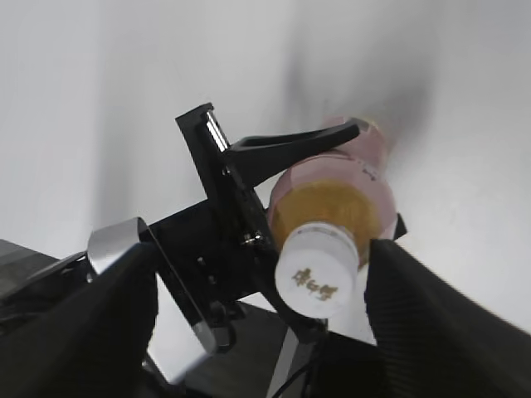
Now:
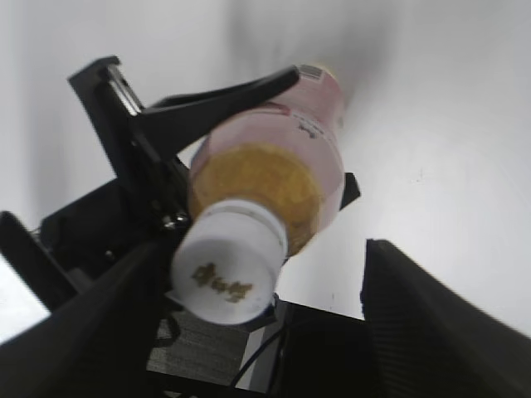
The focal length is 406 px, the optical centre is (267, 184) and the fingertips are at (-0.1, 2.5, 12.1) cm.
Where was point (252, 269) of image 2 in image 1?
[338, 276]
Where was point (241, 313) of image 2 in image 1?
[327, 310]
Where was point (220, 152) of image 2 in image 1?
[300, 186]
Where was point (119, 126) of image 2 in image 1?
[211, 159]
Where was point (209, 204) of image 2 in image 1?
[297, 225]
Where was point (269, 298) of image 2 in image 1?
[349, 298]
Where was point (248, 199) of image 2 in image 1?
[328, 223]
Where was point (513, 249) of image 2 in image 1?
out of view
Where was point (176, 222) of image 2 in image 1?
[254, 239]
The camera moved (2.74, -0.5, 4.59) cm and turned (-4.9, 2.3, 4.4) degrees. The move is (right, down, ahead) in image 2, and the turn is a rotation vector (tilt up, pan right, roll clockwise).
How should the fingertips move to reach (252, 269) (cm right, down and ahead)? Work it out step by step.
Match in image 1: (338, 276)
Lens distortion: small
Corrected for the turn = (338, 276) rotated by (4.9, -2.3, -4.4) degrees = (326, 235)
Parallax in x = 326 - 252 = 74 px
Pixels from centre = 326 - 267 = 59 px
Depth = (focal length * move right - pixels from centre * move ahead) / parallax = (406 * 2.74 - 59 * 4.59) / 74 = (1112.44 - 270.81) / 74 = 841.63 / 74 = 11.4 cm
Right of the camera = (x - centre x) * depth / focal length = (252 - 267) * 11.4 / 406 = -0.4 cm
Down from the camera = (y - centre y) * depth / focal length = (269 - 184) * 11.4 / 406 = 2.4 cm
Offset = (right, down, depth) - fingertips = (-0.4, 2.4, 11.4) - (-0.1, 2.5, 12.1) = (-0.3, -0.1, -0.7) cm
Is that point where the fingertips would close? yes
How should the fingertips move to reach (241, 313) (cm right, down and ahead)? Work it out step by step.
Match in image 1: (327, 310)
Lens distortion: small
Corrected for the turn = (327, 310) rotated by (4.9, -2.3, -4.4) degrees = (317, 268)
Parallax in x = 317 - 241 = 76 px
Pixels from centre = 317 - 267 = 50 px
Depth = (focal length * move right - pixels from centre * move ahead) / parallax = (406 * 2.74 - 50 * 4.59) / 76 = (1112.44 - 229.5) / 76 = 882.94 / 76 = 11.6 cm
Right of the camera = (x - centre x) * depth / focal length = (241 - 267) * 11.6 / 406 = -0.7 cm
Down from the camera = (y - centre y) * depth / focal length = (313 - 184) * 11.6 / 406 = 3.7 cm
Offset = (right, down, depth) - fingertips = (-0.7, 3.7, 11.6) - (-0.1, 2.5, 12.1) = (-0.6, 1.2, -0.5) cm
Is that point where the fingertips would close? yes
